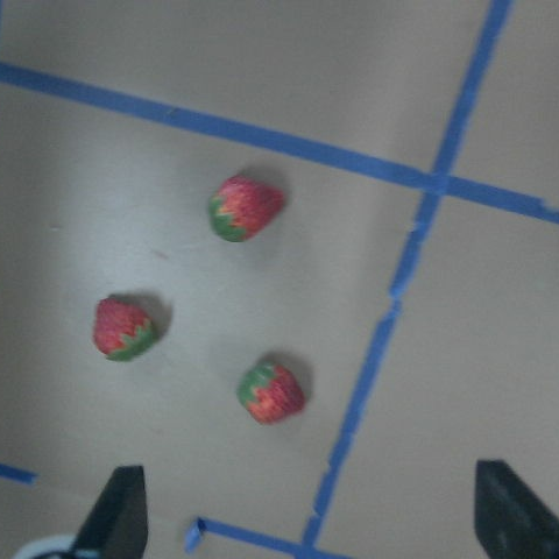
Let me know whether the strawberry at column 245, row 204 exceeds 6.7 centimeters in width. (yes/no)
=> No
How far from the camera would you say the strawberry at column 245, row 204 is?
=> 0.255 meters or so.
